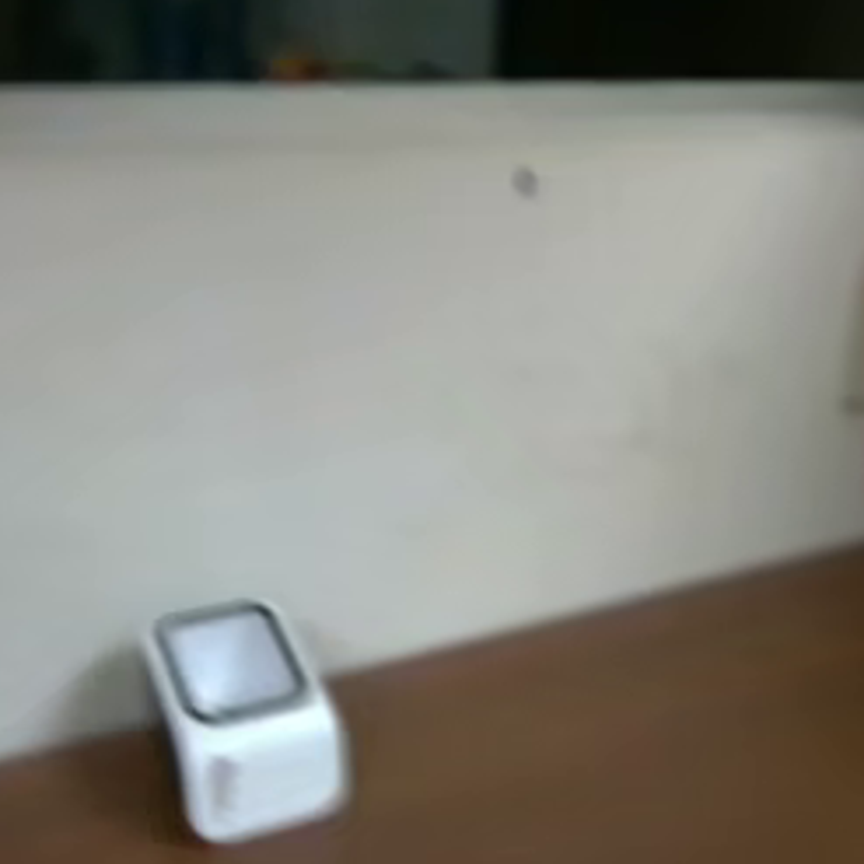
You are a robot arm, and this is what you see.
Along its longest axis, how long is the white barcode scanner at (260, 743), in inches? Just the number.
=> 5.3
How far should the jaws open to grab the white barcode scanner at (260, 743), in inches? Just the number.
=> 3.4
